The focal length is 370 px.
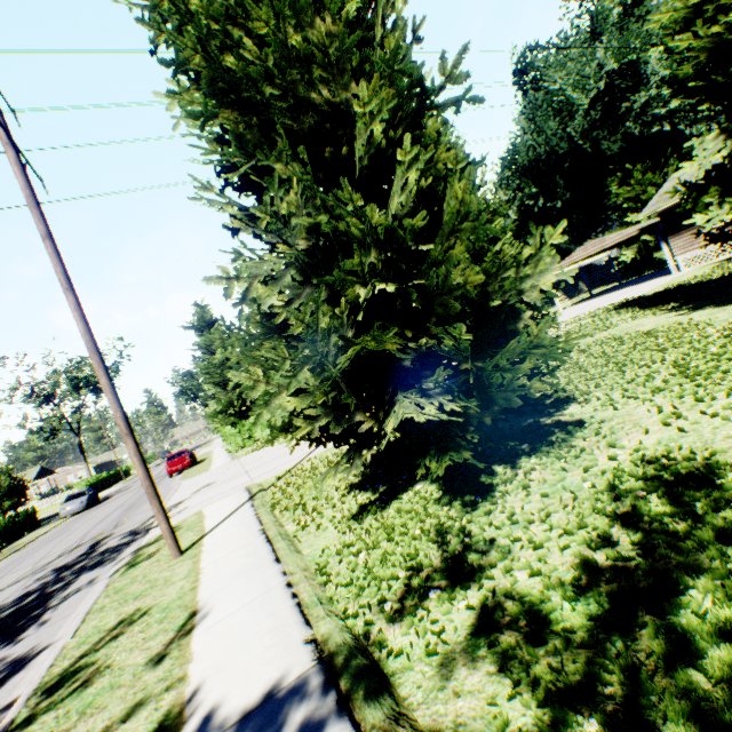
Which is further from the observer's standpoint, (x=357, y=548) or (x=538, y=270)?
(x=538, y=270)

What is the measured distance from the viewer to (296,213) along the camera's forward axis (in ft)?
14.0

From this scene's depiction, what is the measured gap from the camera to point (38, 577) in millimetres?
11359

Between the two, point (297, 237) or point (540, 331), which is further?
point (297, 237)

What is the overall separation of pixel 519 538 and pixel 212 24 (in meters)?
7.03

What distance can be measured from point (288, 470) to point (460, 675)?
390 inches

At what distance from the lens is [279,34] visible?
4402mm

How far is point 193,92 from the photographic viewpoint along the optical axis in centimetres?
525

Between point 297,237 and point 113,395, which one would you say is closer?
point 297,237

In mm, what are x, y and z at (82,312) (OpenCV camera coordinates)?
(-5704, -1072, 7375)

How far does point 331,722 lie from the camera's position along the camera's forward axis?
8.15 ft

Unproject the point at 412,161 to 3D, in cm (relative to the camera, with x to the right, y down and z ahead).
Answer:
(62, -275, 493)

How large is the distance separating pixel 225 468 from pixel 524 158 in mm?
44534

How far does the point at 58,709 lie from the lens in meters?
3.88

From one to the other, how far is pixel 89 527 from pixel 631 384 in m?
22.7

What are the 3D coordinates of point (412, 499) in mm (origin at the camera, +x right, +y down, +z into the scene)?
(707, 2034, 5586)

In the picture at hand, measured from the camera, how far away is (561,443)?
5.64 m

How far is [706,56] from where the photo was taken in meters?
8.38

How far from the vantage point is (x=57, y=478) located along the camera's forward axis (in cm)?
7750

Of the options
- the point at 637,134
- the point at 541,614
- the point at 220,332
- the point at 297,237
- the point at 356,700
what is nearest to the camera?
the point at 356,700

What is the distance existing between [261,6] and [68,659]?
873 cm

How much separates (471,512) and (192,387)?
56907 millimetres

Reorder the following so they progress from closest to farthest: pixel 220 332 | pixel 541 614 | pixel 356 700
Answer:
pixel 356 700
pixel 541 614
pixel 220 332
